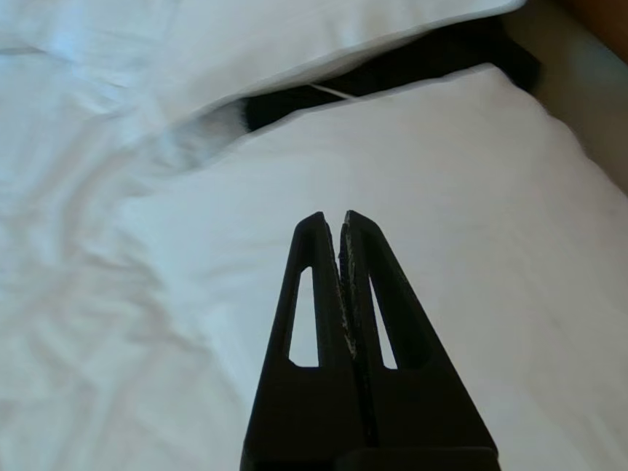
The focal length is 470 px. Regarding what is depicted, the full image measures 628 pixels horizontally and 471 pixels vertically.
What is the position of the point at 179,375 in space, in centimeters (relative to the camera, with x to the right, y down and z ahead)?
(-12.9, 13.4, 44.0)

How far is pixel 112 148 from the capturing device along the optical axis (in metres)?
0.62

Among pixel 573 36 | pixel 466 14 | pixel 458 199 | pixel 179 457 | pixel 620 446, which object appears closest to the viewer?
pixel 620 446

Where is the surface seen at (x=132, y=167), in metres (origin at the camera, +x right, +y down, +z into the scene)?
(-0.236, -0.088, 0.601)

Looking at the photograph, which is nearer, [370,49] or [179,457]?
[179,457]

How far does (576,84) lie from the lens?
0.65 meters

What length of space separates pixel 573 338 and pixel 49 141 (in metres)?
0.65

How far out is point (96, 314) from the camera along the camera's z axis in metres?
0.47

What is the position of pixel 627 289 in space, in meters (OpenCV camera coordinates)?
(0.189, 0.033, 0.283)

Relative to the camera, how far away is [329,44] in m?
0.52

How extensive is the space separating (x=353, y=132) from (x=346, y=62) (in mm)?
208

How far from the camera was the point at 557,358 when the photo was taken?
0.819 feet

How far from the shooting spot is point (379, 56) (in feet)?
1.89

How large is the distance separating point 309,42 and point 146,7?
0.22m

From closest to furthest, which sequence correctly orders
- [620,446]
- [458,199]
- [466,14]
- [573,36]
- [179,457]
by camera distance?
[620,446] < [458,199] < [179,457] < [466,14] < [573,36]

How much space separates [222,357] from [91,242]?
8.44 inches

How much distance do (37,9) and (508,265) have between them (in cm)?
74.0

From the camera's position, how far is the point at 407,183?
331 millimetres

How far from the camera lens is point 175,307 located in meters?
0.48

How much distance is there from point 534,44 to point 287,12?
402 millimetres

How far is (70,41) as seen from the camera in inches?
26.83

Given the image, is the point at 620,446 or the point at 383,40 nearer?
the point at 620,446

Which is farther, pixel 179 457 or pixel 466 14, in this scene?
pixel 466 14
